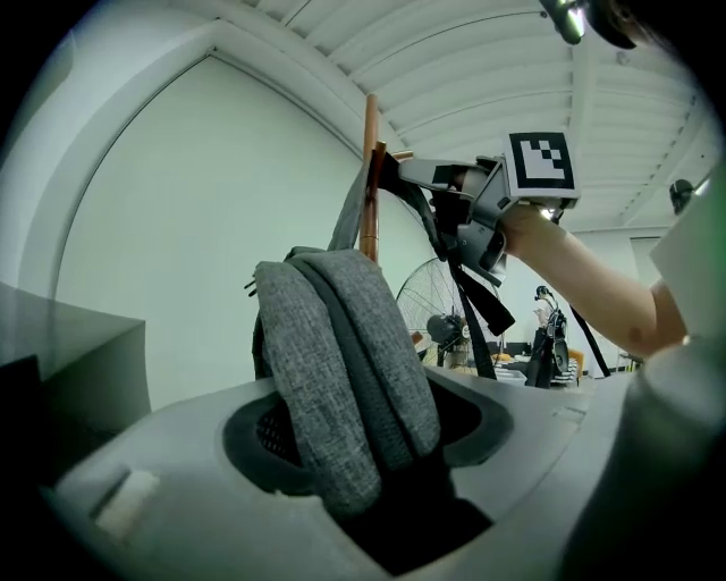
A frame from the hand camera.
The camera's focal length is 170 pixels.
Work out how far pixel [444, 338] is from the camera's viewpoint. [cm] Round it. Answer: 86
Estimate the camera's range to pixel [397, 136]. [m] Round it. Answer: 1.42
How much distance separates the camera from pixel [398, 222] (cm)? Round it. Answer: 195
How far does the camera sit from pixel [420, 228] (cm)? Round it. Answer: 254
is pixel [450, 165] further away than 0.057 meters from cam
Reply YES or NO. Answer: YES
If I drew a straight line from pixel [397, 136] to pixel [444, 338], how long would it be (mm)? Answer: 1928
